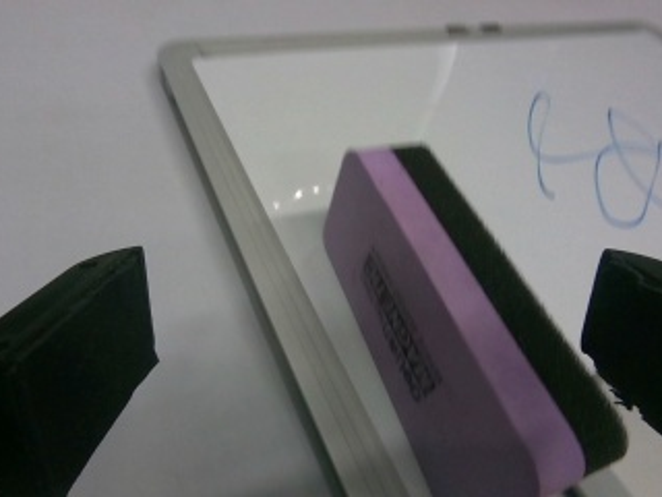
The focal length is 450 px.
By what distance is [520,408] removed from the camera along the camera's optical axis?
0.104 metres

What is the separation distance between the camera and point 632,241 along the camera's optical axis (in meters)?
0.223

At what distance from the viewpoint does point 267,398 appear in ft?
0.479

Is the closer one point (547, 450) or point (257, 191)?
point (547, 450)

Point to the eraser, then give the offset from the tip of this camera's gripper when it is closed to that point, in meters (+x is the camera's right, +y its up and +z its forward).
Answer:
(466, 332), offset (0.027, -0.014, 0.002)

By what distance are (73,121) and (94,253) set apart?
0.277 feet

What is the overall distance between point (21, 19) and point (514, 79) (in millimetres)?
315

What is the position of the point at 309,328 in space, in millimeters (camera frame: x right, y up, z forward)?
(-8, -28, 158)

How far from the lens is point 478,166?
9.42 inches

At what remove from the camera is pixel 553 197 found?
234 mm

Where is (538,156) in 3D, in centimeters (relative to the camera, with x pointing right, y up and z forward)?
(11.8, 5.2, 25.6)

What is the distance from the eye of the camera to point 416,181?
151 millimetres

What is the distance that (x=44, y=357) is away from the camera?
0.061m

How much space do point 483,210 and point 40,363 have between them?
0.647 feet

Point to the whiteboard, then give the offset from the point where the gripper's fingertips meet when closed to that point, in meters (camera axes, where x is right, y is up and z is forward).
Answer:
(228, 195), offset (-0.052, 0.030, 0.078)

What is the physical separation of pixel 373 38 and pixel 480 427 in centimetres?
27.3

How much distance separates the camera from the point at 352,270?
0.166 m

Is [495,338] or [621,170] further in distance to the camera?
[621,170]

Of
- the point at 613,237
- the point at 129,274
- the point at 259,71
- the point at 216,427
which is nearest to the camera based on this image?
the point at 129,274
